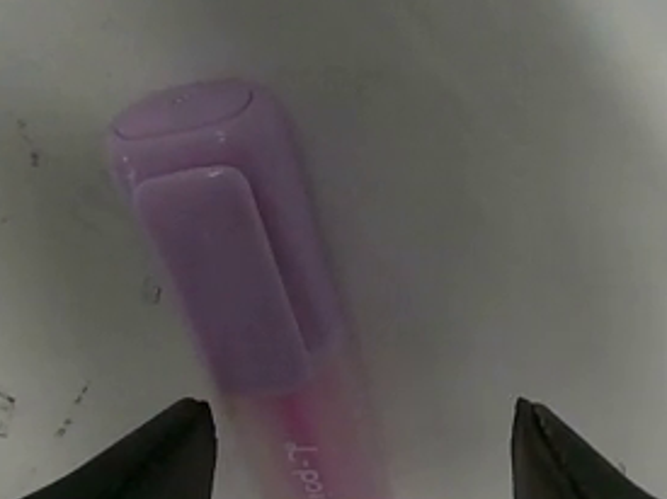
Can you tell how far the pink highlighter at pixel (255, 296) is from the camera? 13.7cm
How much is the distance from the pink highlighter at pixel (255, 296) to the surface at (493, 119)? 4.2cm
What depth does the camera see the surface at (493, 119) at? 13.6cm
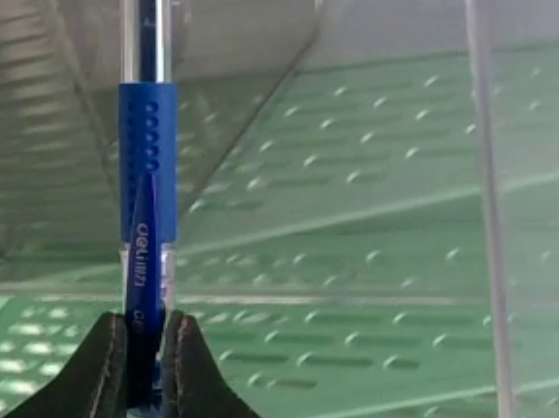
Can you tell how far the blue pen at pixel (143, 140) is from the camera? 13.5cm
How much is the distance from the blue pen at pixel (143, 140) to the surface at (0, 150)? 7.6cm
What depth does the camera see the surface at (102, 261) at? 20.8cm
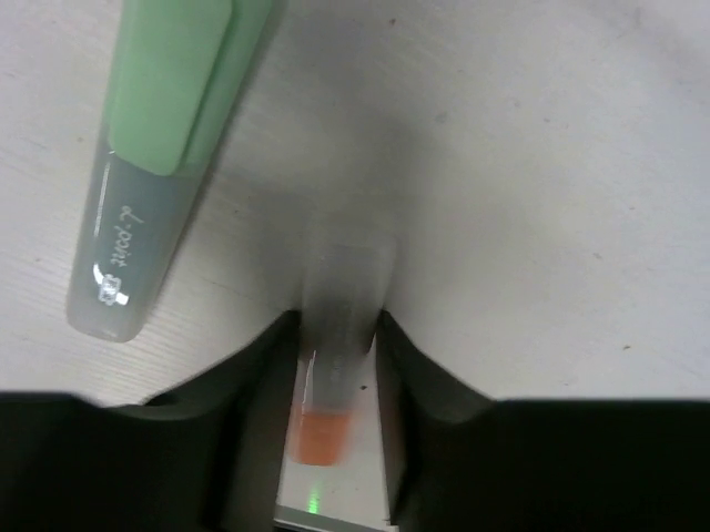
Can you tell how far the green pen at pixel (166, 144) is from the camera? 9.1cm
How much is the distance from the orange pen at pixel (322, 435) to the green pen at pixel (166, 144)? 11.9cm
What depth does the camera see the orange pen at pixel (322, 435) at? 16.5cm
